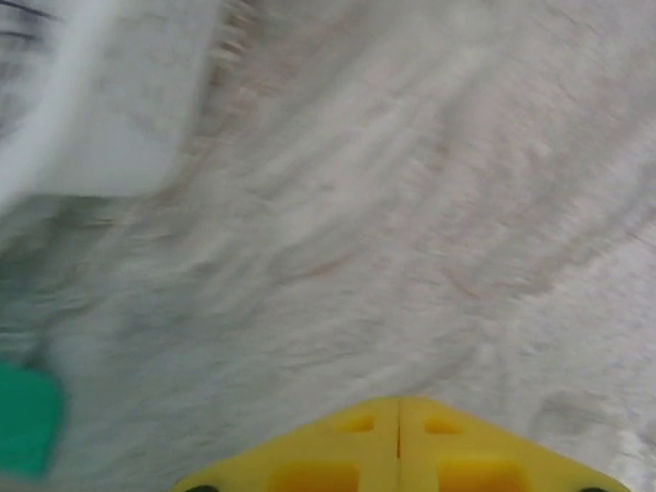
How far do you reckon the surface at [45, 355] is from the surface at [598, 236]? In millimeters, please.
It comes to 229 millimeters.
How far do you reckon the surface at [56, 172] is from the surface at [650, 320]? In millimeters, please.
It comes to 193 millimeters.
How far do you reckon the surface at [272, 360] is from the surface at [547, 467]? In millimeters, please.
It comes to 164 millimeters.
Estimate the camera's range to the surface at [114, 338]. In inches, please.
Roughly 9.7 inches.
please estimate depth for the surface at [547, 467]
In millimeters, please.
Estimated at 67 millimeters.
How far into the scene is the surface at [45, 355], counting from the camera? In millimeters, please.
The camera is 257 millimeters from the surface at [45, 355].
